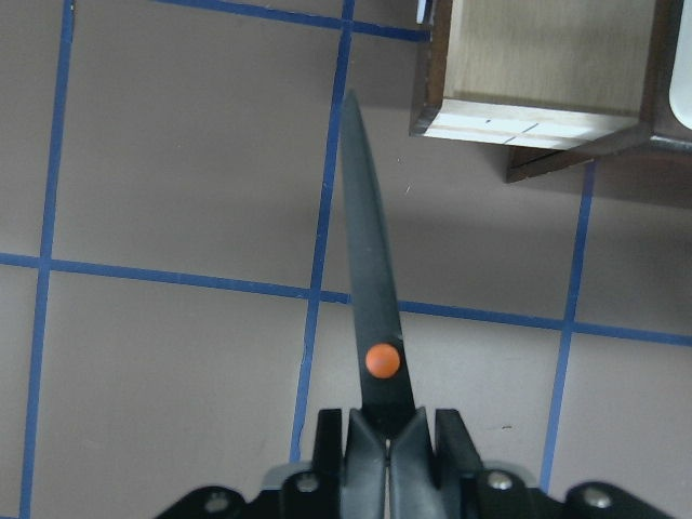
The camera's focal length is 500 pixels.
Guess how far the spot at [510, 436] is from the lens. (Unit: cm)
47.7 cm
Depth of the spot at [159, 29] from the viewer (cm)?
43.6 cm
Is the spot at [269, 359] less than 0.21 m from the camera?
no
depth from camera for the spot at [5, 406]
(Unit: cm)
45.2 cm
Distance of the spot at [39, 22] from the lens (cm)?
43.1 cm
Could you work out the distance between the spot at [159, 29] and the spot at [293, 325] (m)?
0.287 m
